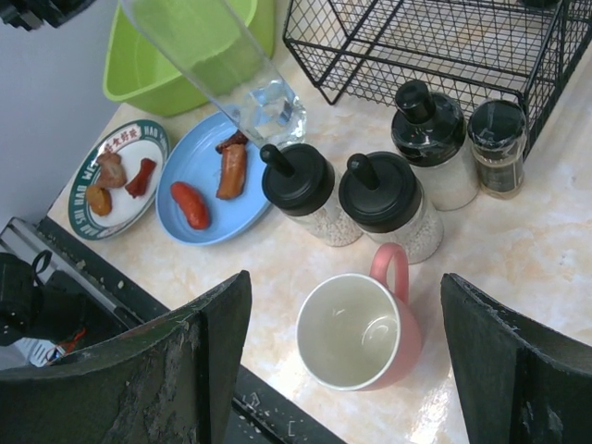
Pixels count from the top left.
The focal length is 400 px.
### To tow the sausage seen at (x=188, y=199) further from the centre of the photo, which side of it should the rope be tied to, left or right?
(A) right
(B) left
B

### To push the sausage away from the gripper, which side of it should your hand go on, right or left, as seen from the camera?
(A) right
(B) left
A

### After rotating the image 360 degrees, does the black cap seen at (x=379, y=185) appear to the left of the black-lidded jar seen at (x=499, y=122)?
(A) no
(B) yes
B

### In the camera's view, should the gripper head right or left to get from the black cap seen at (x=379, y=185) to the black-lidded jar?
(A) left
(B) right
B

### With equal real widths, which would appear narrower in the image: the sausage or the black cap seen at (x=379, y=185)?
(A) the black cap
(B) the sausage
B

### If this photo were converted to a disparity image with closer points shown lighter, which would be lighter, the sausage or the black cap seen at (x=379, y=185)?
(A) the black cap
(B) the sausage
A

